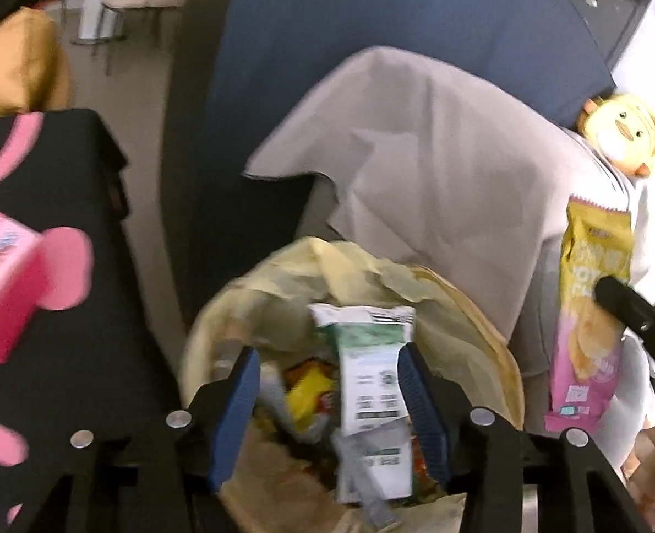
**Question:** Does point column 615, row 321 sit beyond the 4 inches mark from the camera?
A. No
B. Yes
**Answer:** B

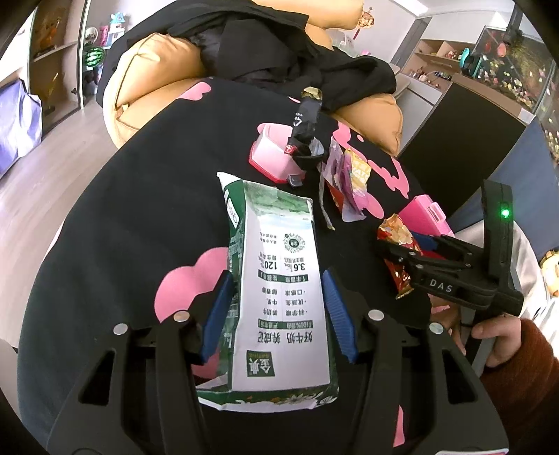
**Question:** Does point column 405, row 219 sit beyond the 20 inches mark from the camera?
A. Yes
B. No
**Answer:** B

